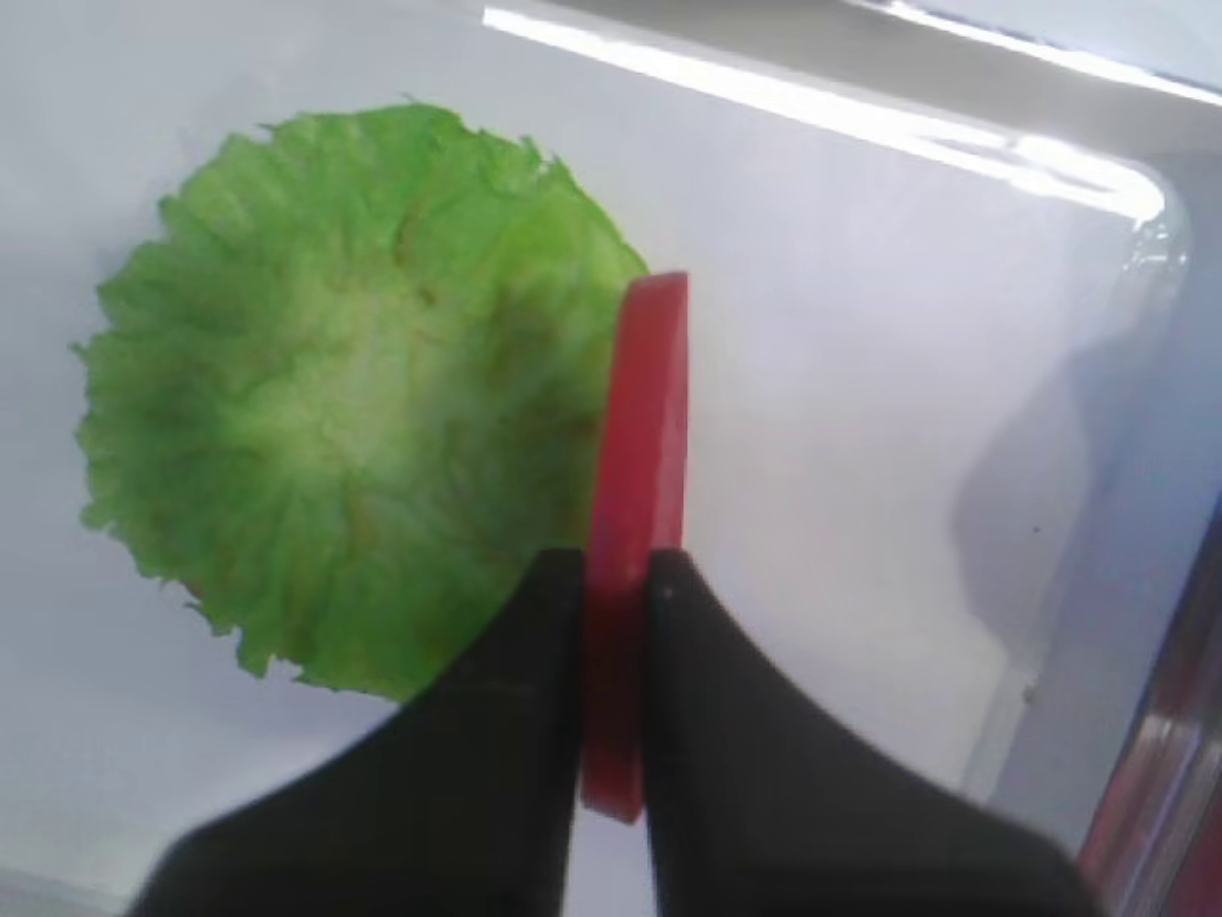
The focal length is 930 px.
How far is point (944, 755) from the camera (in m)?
0.225
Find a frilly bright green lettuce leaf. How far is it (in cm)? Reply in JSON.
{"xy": [337, 434], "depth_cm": 19.2}
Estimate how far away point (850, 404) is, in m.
0.211
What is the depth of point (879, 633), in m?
0.220
